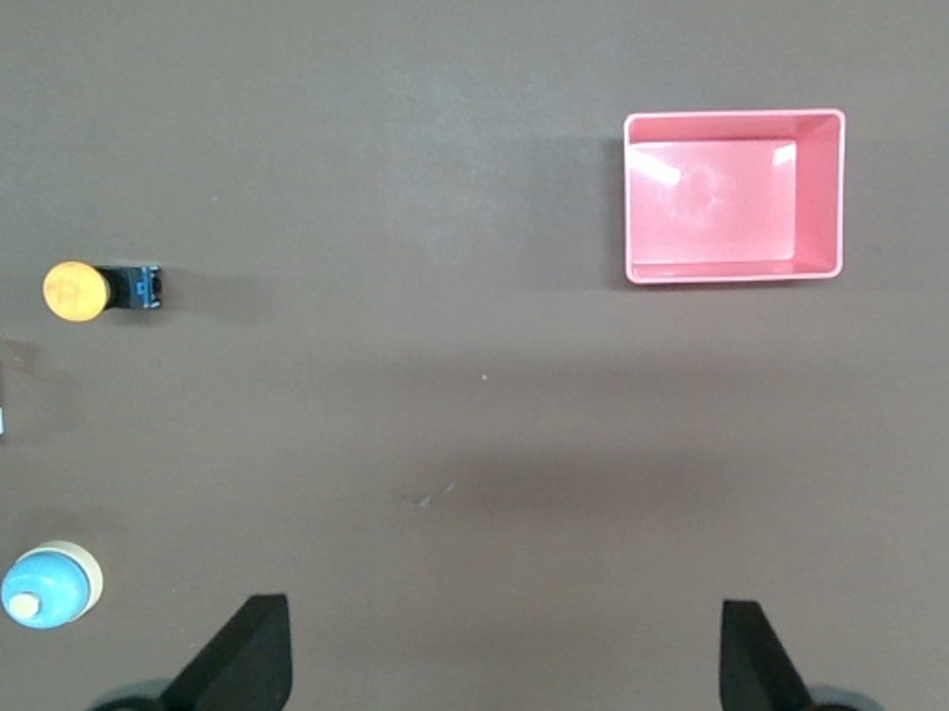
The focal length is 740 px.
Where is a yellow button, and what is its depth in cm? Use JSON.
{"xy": [78, 289], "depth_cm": 46.8}
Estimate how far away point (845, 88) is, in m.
0.540
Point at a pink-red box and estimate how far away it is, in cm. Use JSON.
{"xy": [735, 198], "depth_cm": 54.7}
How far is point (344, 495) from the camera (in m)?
0.573
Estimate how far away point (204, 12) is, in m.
0.518
